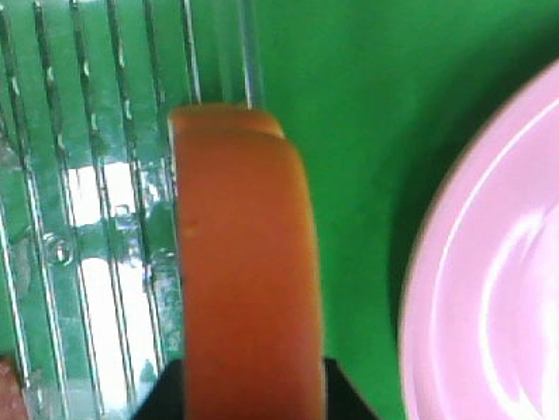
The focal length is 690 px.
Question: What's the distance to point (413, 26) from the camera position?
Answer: 8.9 in

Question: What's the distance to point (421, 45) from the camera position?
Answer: 8.9 in

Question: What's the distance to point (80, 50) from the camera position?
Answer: 8.4 in

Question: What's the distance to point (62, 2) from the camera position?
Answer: 8.3 in

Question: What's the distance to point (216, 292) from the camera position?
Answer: 3.4 in

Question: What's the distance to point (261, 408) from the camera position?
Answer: 3.3 in

